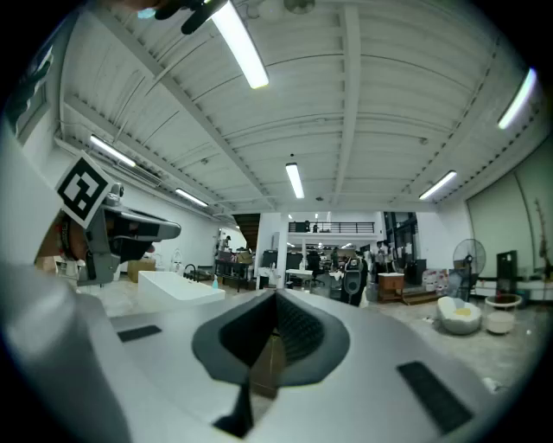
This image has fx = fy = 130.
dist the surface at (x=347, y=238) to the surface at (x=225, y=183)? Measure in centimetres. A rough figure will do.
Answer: 717
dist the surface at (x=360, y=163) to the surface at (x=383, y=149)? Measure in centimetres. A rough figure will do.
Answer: 49
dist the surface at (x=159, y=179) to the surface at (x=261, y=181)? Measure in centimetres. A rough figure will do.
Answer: 298
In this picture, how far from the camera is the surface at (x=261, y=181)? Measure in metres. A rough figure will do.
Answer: 3.09
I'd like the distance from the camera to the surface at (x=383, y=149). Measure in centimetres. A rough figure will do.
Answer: 162
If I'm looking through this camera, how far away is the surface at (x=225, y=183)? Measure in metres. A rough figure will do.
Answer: 3.28
